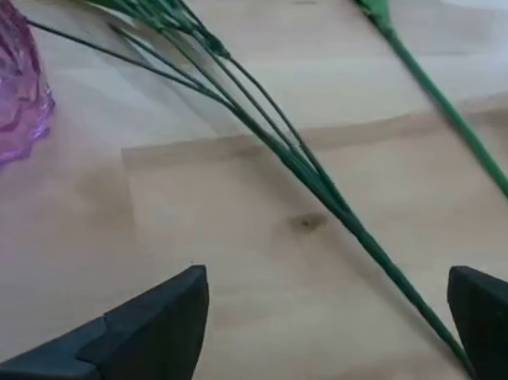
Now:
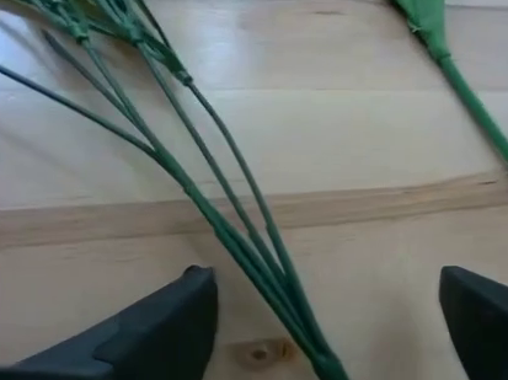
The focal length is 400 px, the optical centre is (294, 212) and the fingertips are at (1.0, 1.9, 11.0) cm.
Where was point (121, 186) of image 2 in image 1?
[196, 128]
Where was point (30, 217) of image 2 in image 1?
[140, 153]
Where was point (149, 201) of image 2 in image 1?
[218, 137]
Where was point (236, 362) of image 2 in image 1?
[292, 227]
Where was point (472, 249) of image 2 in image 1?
[420, 156]
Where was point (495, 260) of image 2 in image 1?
[433, 162]
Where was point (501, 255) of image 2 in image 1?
[437, 159]
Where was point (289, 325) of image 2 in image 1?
[329, 205]
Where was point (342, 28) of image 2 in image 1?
[315, 14]
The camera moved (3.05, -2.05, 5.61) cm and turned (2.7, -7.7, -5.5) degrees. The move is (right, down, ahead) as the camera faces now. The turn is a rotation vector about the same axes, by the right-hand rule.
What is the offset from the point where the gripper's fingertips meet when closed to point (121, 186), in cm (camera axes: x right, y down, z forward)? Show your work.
In image 1: (196, 128)
Lens distortion: small
With the camera's turn undone = (196, 128) rotated by (-2.7, 7.7, 5.5) degrees = (259, 143)
Parallax in x = 259 − 121 = 138 px
Pixels from centre = 259 − 294 = -35 px
Depth = (focal length × move right − pixels from centre × move ahead) ÷ parallax = (400 × 3.05 − (-35) × 5.61) ÷ 138 = (1220 − (-196.35)) ÷ 138 = 1416.35 ÷ 138 = 10.3 cm
Right of the camera = (x − centre x) × depth ÷ focal length = (121 − 294) × 10.3 ÷ 400 = -4.5 cm
Down from the camera = (y − centre y) × depth ÷ focal length = (186 − 212) × 10.3 ÷ 400 = -0.7 cm
From the fingertips = (right, down, depth) − fingertips = (-4.5, -0.7, 10.3) − (1.0, 1.9, 11.0) = (-5.5, -2.6, -0.7) cm
Is that point where the fingertips would close? no
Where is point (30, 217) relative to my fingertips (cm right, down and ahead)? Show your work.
In image 1: (140, 153)
Lens distortion: small
With the camera's turn undone = (140, 153) rotated by (-2.7, 7.7, 5.5) degrees = (205, 163)
Parallax in x = 205 − 30 = 175 px
Pixels from centre = 205 − 294 = -89 px
Depth = (focal length × move right − pixels from centre × move ahead) ÷ parallax = (400 × 3.05 − (-89) × 5.61) ÷ 175 = (1220 − (-499.29)) ÷ 175 = 1719.29 ÷ 175 = 9.8 cm
Right of the camera = (x − centre x) × depth ÷ focal length = (30 − 294) × 9.8 ÷ 400 = -6.5 cm
Down from the camera = (y − centre y) × depth ÷ focal length = (217 − 212) × 9.8 ÷ 400 = 0.1 cm
From the fingertips = (right, down, depth) − fingertips = (-6.5, 0.1, 9.8) − (1.0, 1.9, 11.0) = (-7.5, -1.8, -1.2) cm
Is that point where the fingertips would close? no
